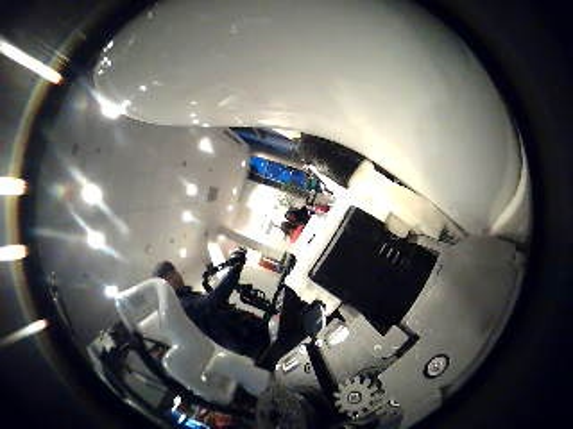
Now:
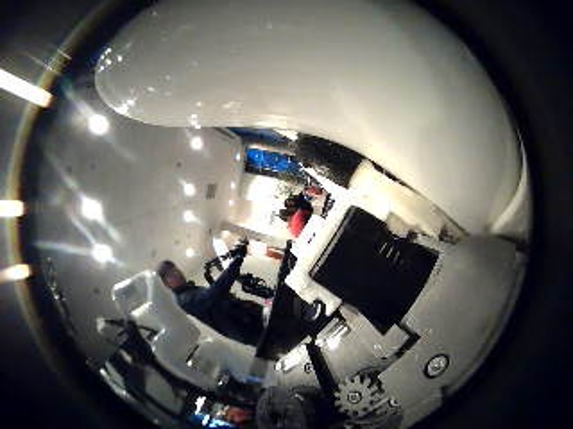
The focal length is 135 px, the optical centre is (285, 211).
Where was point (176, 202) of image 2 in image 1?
[176, 201]
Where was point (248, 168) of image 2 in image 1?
[251, 176]
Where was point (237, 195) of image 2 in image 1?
[237, 201]
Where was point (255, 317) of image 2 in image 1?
[254, 331]
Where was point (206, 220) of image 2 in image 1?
[204, 223]
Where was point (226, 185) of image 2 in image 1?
[228, 189]
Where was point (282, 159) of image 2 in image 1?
[285, 171]
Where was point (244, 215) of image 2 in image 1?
[242, 222]
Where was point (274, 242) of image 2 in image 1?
[272, 252]
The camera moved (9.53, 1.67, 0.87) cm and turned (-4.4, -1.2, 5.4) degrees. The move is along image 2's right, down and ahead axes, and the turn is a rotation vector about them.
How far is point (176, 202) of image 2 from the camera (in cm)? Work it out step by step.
Match in image 1: (176, 201)
Lens distortion: too large to triangulate
Depth by eye ≈ 320.0 cm
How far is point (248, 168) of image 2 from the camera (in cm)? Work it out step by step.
Match in image 1: (251, 176)
Lens distortion: small
With the camera's turn undone = (251, 176) rotated by (4.4, 1.2, -5.4) degrees = (250, 168)
Shift in x = 250 - 248 = 2 px, too small to triangulate
Depth by eye ≈ 646.4 cm
